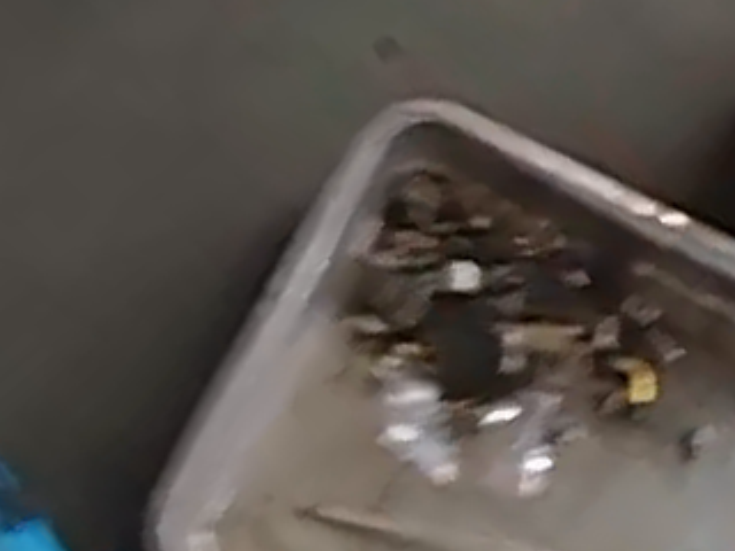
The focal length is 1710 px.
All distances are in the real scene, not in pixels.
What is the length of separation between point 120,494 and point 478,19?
1.103ft

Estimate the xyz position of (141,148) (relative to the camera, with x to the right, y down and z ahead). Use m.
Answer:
(-0.125, -0.071, 0.943)

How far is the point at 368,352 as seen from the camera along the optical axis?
36.08 inches

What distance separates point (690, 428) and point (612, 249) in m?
0.105

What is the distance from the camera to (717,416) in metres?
0.902

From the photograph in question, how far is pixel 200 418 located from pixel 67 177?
177mm

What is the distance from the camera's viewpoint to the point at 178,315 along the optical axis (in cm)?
90.4

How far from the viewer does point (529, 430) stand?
89.6 centimetres

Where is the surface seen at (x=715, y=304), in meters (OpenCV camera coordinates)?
(0.185, 0.015, 0.921)

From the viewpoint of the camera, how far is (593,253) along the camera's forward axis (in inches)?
36.54

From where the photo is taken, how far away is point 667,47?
0.969 m

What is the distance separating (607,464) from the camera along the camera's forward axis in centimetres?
89.3

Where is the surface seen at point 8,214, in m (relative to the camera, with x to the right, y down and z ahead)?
(-0.198, -0.034, 0.935)

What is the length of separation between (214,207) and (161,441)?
136 millimetres

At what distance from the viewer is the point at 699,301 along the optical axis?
0.922 meters

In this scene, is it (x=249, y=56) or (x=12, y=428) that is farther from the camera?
(x=249, y=56)

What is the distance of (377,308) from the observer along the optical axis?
3.022 feet

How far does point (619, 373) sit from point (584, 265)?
62 millimetres

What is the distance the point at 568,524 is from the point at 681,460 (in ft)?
0.225
